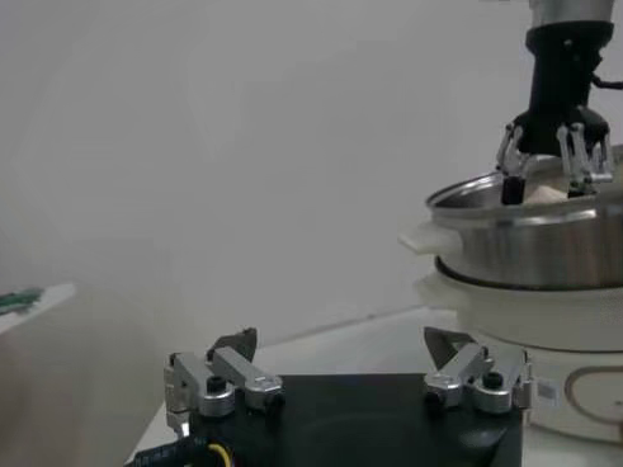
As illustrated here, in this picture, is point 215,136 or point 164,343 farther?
point 164,343

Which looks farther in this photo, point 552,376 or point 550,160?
point 550,160

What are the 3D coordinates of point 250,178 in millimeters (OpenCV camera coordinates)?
(-104, -94, 720)

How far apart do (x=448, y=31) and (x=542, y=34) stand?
1.053 feet

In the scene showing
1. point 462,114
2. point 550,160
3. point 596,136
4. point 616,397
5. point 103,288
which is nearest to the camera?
point 616,397

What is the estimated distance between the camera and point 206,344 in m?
0.78

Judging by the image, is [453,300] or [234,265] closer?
[453,300]

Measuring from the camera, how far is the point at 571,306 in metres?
0.33

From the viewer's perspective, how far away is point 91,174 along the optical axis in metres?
0.72

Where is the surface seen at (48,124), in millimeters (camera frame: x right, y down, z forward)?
(-440, -181, 703)

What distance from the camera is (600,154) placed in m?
0.36

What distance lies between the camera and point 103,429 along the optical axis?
0.81 meters

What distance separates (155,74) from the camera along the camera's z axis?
68.9cm

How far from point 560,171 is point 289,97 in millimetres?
418

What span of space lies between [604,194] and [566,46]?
16.1 cm

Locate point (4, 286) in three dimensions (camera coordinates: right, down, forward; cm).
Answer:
(-55.4, 9.5, 75.3)

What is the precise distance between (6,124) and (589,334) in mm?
863

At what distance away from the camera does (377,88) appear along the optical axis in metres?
0.69

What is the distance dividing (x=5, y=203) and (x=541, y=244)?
0.82 m

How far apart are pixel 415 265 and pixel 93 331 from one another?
60.3 centimetres

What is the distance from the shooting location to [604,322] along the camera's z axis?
12.74 inches

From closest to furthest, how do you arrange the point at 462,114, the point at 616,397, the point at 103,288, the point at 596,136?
the point at 616,397
the point at 596,136
the point at 462,114
the point at 103,288

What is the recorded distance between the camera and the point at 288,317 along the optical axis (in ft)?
2.52
